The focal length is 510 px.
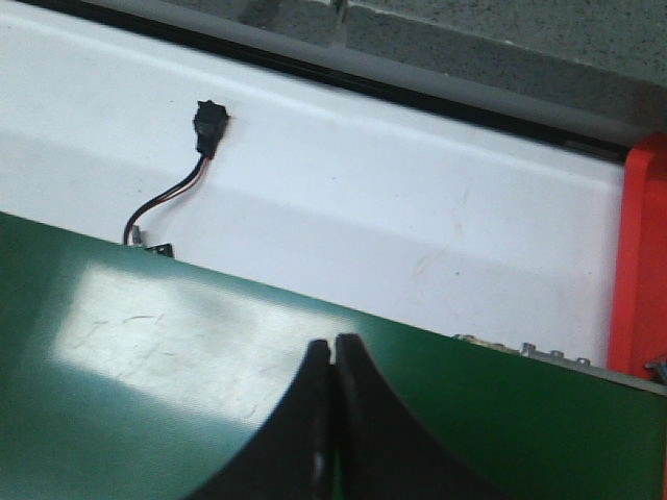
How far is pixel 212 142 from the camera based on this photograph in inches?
14.33

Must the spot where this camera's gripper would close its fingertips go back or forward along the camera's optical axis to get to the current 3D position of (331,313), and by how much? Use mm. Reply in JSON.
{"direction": "forward", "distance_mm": 149}

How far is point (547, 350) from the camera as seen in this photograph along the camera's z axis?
32.7cm

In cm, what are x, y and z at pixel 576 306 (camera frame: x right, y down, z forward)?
(16.1, 4.5, 33.7)

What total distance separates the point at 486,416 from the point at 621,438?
65mm

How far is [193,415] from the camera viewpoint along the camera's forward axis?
0.250 metres

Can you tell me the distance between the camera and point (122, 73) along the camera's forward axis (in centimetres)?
39.3

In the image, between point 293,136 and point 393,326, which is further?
point 293,136

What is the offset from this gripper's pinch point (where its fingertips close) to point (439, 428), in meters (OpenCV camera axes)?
(0.050, 0.060, 0.133)

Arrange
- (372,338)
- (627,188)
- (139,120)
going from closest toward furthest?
(372,338)
(627,188)
(139,120)

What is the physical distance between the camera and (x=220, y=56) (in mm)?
400

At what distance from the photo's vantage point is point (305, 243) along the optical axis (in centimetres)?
34.9

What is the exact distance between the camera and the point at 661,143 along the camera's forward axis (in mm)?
343

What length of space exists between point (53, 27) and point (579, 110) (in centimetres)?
39.5

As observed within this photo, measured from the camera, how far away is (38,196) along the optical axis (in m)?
0.355

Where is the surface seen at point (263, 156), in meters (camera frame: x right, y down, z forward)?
(-0.049, -0.059, 0.371)

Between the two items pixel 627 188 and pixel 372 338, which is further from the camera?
pixel 627 188

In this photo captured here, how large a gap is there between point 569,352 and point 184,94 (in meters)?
0.322

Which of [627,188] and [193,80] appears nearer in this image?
[627,188]

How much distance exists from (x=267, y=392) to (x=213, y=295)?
0.057 meters

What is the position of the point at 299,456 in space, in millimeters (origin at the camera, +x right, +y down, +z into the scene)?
(-4, 29, 69)

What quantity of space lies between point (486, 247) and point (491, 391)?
0.121 meters

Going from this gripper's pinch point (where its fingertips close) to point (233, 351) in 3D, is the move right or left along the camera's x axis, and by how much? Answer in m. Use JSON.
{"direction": "left", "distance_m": 0.052}

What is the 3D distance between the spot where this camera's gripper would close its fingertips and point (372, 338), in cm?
14.8

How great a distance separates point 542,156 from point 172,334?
0.281m

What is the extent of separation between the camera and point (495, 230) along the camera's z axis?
0.355 metres

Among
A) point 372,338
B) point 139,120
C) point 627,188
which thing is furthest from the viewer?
point 139,120
